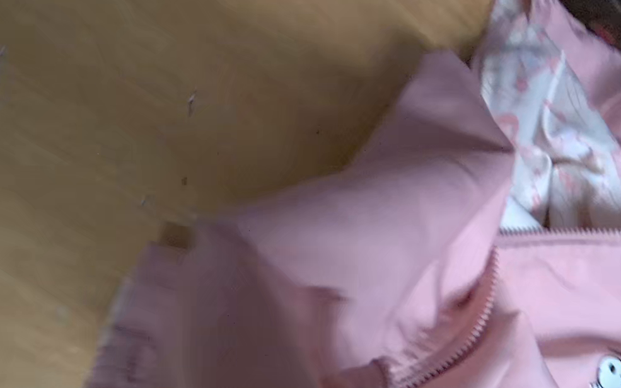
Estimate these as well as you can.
- At what distance from the camera does the surface at (171,159) appear (metres)? Format: JSON
- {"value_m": 0.249}
- Is the surface at (83,79) more distant from the camera than 0.1 m? Format: JSON
- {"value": true}
- which of the surface at (234,82) and the surface at (106,197) does the camera see from farther away
Format: JSON
- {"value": "surface at (234,82)"}
